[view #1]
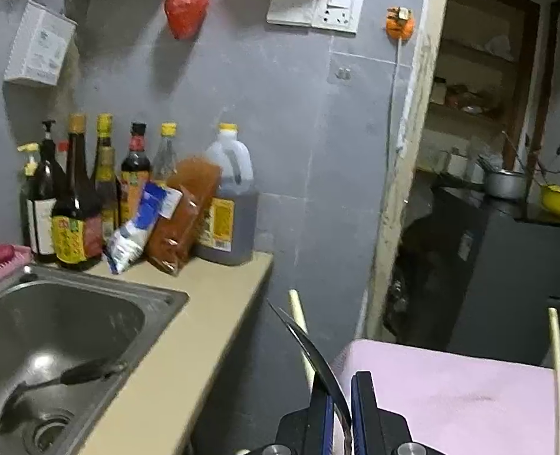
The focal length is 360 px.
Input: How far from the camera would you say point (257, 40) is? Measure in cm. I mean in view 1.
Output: 63.9 centimetres
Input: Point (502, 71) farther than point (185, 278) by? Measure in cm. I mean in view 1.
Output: 106.3 centimetres
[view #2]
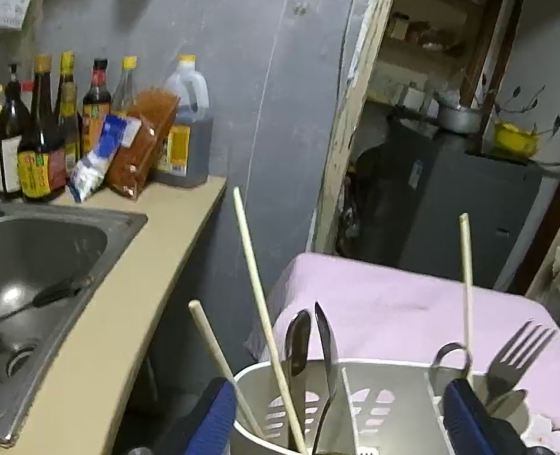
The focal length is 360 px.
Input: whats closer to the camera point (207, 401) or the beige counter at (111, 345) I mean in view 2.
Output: point (207, 401)
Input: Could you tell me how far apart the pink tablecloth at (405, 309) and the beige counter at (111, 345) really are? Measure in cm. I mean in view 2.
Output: 35.3 centimetres
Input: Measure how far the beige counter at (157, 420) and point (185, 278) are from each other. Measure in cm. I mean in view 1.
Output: 31.3 centimetres
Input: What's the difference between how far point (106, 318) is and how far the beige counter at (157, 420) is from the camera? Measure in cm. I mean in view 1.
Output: 22.8 centimetres
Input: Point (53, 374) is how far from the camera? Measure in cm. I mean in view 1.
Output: 50.2 centimetres
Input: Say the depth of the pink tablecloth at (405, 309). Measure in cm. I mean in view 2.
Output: 43.7 centimetres
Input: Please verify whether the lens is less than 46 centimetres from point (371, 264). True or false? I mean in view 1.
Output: false
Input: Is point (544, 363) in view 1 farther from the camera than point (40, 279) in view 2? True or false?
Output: true
